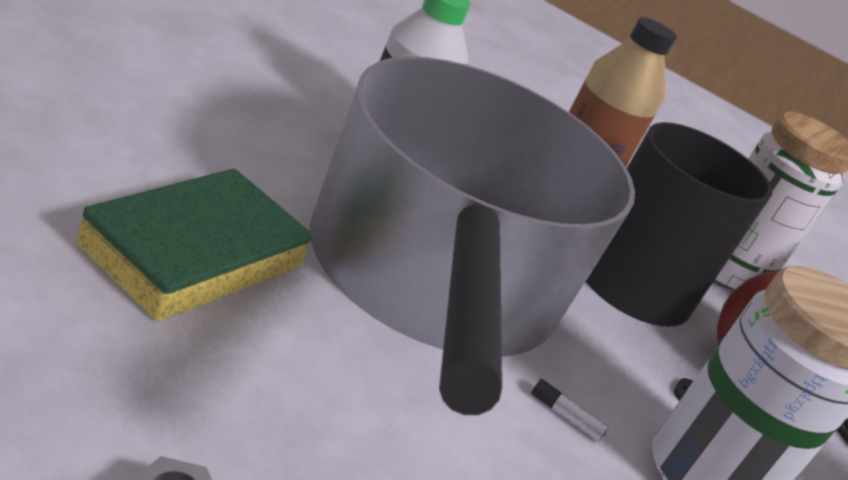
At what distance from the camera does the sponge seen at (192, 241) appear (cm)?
Close to 50.6cm.
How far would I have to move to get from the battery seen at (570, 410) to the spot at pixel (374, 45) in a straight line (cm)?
Best guess: 42.4cm.
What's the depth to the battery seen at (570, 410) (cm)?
I'd estimate 53.6cm.
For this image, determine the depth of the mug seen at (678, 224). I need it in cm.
About 61.5cm.
